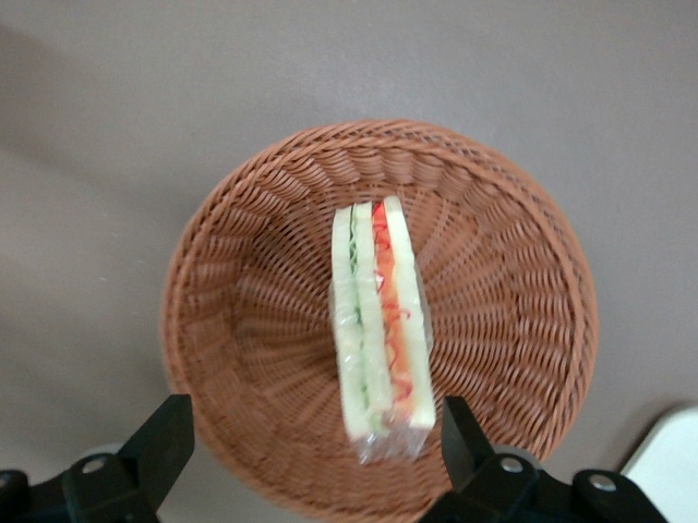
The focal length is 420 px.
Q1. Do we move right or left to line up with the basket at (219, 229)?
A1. Left, as far as I can tell.

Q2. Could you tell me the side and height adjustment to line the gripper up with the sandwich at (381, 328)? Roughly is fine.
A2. Roughly 1 inch right and 0 inches up.

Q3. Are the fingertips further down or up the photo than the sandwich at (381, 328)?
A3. In the photo, the fingertips appear further down.

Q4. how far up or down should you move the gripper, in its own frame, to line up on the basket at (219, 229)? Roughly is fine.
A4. A correction of 2 inches up.

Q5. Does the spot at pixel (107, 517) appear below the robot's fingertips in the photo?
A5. Yes.

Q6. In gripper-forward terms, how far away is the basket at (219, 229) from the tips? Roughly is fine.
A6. 5 inches more.

